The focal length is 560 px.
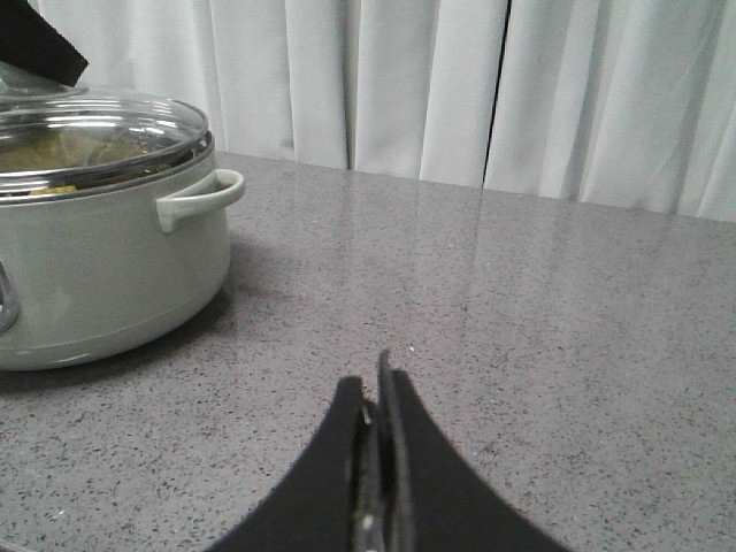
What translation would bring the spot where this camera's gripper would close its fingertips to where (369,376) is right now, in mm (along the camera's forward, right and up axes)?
(292, 1, -50)

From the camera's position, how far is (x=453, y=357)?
0.43 meters

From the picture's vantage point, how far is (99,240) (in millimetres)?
358

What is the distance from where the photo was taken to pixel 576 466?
1.119 feet

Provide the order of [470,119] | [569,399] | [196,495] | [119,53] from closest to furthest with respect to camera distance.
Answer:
[196,495], [569,399], [470,119], [119,53]

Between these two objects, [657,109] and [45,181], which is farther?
[657,109]

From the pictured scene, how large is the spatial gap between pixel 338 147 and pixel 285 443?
1.819ft

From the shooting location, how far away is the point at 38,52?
0.39 metres

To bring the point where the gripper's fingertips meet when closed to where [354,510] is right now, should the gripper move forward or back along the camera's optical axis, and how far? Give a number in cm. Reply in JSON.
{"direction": "back", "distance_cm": 4.7}

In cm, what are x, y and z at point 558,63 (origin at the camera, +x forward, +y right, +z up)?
(69.3, 23.5, 24.2)

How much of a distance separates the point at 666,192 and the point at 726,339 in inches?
11.68

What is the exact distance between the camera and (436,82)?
74.3 cm

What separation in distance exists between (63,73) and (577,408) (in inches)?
16.96

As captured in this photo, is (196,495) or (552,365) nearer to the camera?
(196,495)

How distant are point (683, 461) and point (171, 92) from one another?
835 mm

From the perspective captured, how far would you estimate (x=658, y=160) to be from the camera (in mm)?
697

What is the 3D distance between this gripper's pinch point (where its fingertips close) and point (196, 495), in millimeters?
239

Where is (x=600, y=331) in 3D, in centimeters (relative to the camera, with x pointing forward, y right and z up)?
(47.1, 19.6, -5.7)

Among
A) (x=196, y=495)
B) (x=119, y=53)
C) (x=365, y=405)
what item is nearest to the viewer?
(x=365, y=405)

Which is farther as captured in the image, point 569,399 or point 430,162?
point 430,162

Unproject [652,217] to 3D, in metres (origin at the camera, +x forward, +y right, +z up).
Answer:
(0.701, 0.354, 0.055)

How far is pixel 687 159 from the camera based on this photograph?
692mm

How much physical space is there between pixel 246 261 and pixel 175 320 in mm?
151

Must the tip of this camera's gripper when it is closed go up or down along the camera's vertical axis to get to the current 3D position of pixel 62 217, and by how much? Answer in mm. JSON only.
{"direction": "up", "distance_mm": 59}

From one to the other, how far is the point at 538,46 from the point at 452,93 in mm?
117

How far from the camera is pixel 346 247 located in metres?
0.60

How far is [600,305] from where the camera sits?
1.672ft
